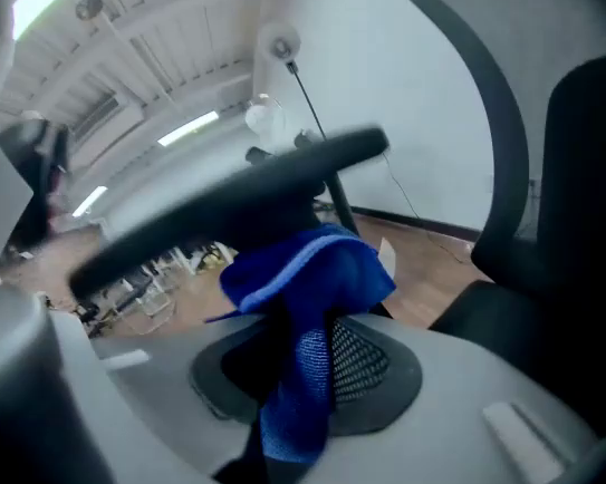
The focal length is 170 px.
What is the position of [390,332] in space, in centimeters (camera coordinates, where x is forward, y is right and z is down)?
(6.8, 3.9, 4.3)

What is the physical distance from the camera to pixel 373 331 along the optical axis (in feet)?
0.235

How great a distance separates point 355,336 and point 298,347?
4.4cm

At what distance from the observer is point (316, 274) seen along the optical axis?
101 millimetres

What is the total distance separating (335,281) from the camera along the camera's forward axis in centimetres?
10.2

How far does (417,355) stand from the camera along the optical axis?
0.161ft

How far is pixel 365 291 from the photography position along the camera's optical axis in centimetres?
10.2

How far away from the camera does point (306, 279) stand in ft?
0.333

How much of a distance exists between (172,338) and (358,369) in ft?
0.289

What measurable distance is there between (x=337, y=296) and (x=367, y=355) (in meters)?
0.041

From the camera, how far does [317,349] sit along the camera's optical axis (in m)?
0.100

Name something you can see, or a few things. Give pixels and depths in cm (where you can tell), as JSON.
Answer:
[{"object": "blurred armrest", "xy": [237, 206]}, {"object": "cloth", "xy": [301, 281], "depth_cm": 10.1}]

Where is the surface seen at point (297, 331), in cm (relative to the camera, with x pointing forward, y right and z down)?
(10.3, -0.4, 5.8)

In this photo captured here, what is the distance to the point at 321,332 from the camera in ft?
0.331
